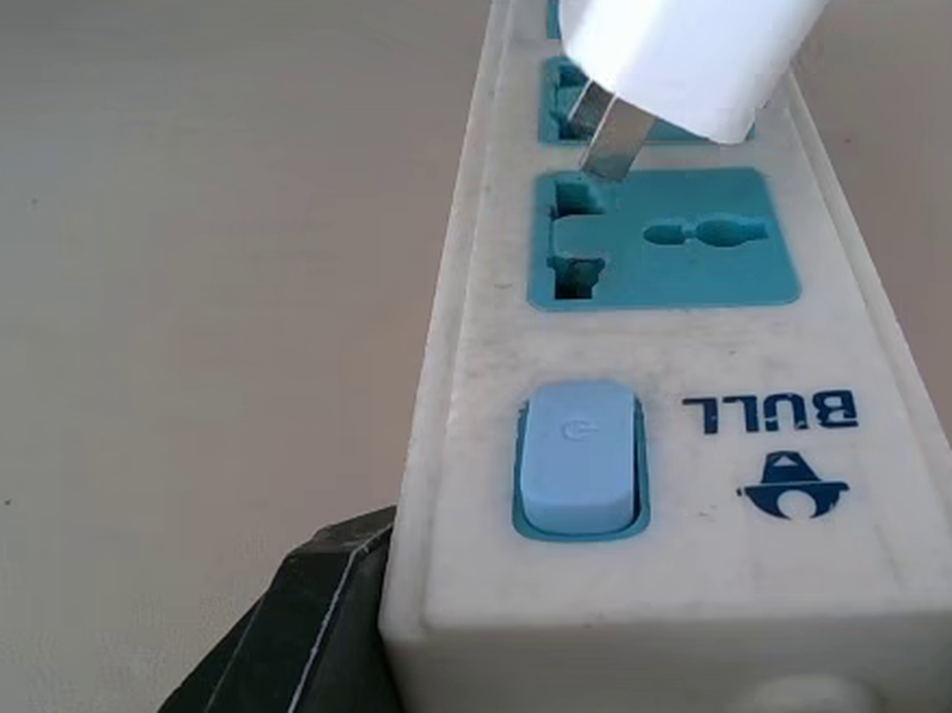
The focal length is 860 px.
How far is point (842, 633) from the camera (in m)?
0.074
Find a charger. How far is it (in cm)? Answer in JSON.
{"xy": [703, 9], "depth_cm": 8.7}
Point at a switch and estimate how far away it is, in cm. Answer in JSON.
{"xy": [577, 458], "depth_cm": 8.0}
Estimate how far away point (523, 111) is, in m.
0.131
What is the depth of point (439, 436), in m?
0.087
